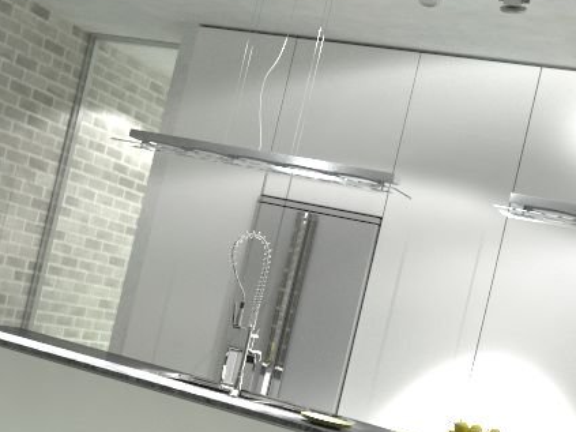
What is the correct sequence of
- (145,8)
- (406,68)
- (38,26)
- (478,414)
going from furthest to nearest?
(38,26)
(145,8)
(406,68)
(478,414)

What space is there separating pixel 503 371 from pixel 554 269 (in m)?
0.60

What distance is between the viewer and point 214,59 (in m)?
7.40

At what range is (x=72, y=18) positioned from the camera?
8.18m

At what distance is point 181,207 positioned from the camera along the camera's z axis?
733cm

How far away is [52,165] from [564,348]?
381cm

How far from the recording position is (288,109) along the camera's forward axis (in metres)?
7.17

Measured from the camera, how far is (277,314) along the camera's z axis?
22.7ft

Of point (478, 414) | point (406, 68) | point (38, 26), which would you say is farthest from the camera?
point (38, 26)

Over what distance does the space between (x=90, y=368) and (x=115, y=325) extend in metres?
2.15

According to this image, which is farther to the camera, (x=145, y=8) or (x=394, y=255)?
(x=145, y=8)

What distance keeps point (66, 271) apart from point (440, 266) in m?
2.87

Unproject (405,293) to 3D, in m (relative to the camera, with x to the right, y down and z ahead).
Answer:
(0.64, 0.43, 6.75)

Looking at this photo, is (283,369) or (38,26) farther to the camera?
(38,26)

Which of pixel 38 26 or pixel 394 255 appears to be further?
pixel 38 26

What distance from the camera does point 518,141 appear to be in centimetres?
665

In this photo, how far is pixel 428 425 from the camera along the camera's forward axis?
658 centimetres

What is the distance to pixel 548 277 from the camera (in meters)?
6.48

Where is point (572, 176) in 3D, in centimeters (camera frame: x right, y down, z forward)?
(148, -20, 652)

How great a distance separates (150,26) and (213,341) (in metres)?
2.17

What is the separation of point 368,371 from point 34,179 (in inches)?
113

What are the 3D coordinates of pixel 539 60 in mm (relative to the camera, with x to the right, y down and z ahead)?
(1326, -820, 6624)

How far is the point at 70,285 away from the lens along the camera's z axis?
829 cm
